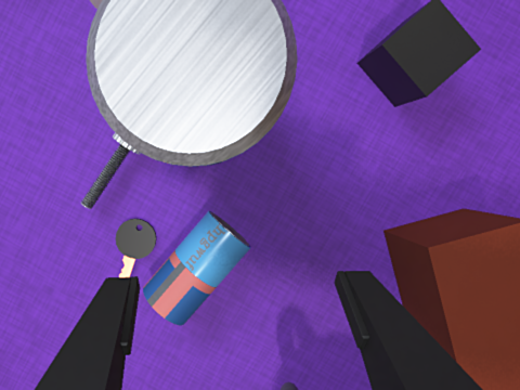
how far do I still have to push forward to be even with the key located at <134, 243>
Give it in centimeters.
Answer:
9.6
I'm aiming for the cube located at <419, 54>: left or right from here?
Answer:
right
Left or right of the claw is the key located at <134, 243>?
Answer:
left
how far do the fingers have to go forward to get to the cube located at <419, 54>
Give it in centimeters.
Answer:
12.0
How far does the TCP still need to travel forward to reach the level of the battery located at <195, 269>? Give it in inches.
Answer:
2.5
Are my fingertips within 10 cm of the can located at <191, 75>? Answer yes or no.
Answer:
yes
